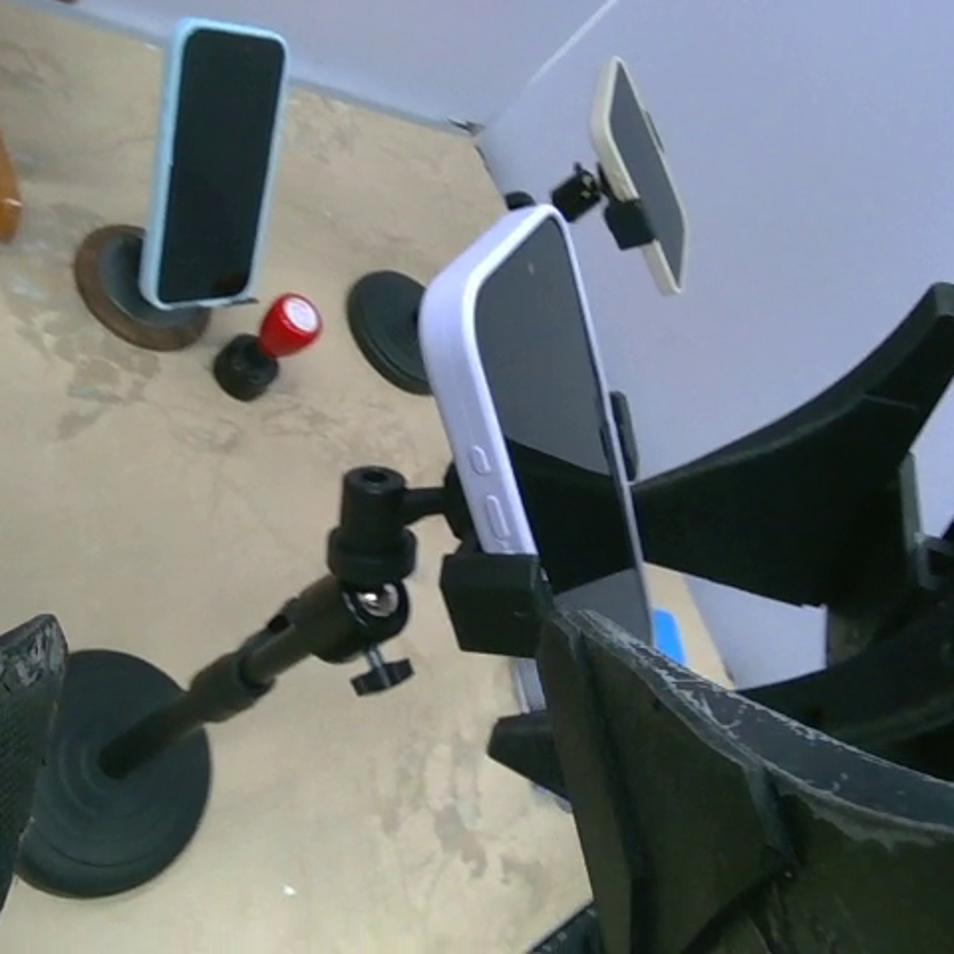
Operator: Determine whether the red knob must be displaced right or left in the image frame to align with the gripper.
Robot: right
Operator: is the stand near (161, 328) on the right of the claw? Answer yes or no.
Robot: no
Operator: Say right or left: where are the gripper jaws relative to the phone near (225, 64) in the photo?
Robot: right
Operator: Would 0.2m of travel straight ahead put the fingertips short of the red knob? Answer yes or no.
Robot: yes
